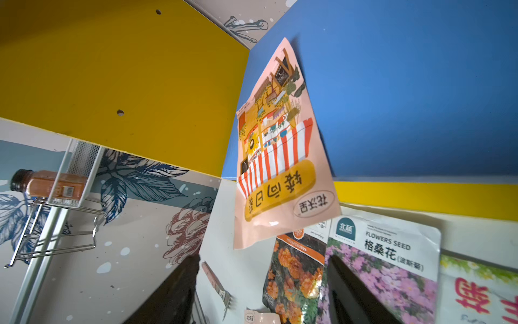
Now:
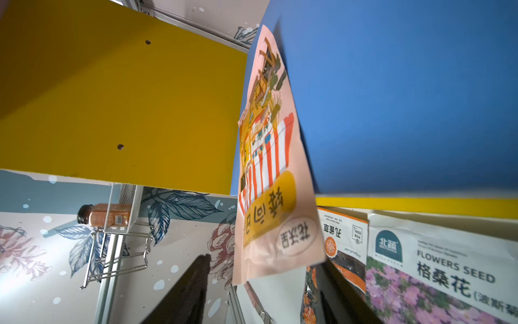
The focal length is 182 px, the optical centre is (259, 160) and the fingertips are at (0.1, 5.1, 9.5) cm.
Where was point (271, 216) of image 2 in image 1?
[288, 192]
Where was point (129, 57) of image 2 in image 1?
[137, 22]
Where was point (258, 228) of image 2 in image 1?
[272, 201]
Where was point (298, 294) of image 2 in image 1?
[263, 272]
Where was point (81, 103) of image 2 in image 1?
[81, 57]
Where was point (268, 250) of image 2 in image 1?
[284, 216]
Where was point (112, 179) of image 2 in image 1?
[108, 143]
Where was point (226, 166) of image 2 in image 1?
[218, 151]
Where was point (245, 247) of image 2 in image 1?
[254, 217]
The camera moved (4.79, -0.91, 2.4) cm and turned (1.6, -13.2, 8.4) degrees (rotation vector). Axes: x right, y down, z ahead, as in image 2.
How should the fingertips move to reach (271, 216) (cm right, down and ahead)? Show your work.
Same point in image 1: (288, 192)
Lens distortion: small
Corrected for the turn = (288, 192) rotated by (-1.6, 13.2, -8.4) degrees = (339, 192)
Disparity in x = 339 - 271 = 68 px
Pixels from centre = 339 - 259 = 80 px
Depth = (focal length · move right - pixels from centre · move ahead) / disparity = (182 · 4.79 - 80 · 2.4) / 68 = (871.78 - 192) / 68 = 679.78 / 68 = 10.0 cm
Right of the camera ≈ 0.7 cm
Down from the camera ≈ 2.9 cm
From the fingertips = (right, down, depth) - fingertips = (0.7, 2.9, 10.0) - (0.1, 5.1, 9.5) = (0.6, -2.2, 0.5) cm
Would the fingertips close on that exact spot? maybe
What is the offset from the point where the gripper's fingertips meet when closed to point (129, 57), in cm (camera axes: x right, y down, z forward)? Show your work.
Same point in image 1: (137, 22)
Lens distortion: small
Corrected for the turn = (137, 22) rotated by (-1.6, 13.2, -8.4) degrees = (177, 59)
Disparity in x = 177 - 129 = 48 px
Pixels from centre = 177 - 259 = -82 px
Depth = (focal length · move right - pixels from centre · move ahead) / disparity = (182 · 4.79 - (-82) · 2.4) / 48 = (871.78 - (-196.8)) / 48 = 1068.58 / 48 = 22.3 cm
Right of the camera ≈ -16.0 cm
Down from the camera ≈ -11.8 cm
From the fingertips = (right, down, depth) - fingertips = (-16.0, -11.8, 22.3) - (0.1, 5.1, 9.5) = (-16.1, -16.9, 12.8) cm
Would the fingertips close on that exact spot? no
